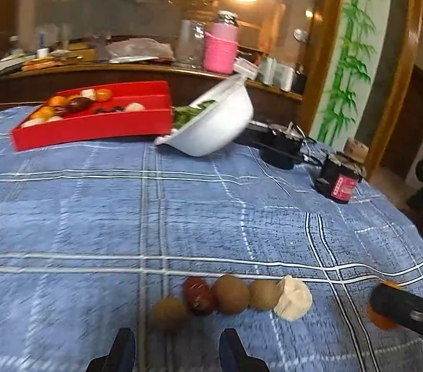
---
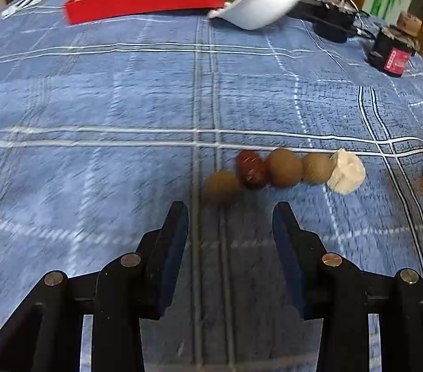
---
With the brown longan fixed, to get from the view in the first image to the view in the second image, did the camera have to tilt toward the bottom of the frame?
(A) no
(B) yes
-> (B) yes
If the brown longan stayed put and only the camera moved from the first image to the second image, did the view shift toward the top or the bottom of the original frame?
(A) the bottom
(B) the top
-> (A) the bottom
